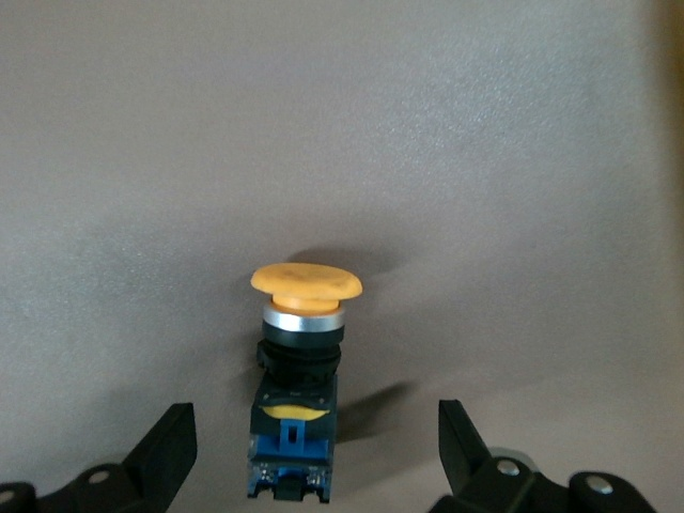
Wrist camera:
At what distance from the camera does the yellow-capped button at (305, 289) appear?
140 mm

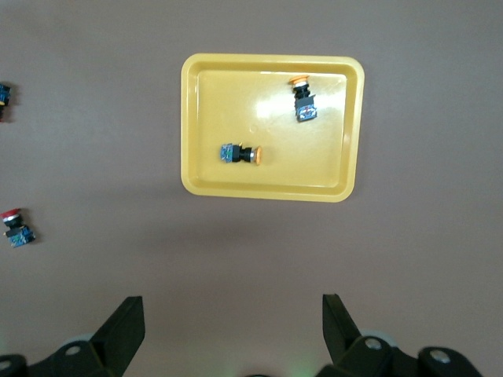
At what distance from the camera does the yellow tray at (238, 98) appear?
585 mm

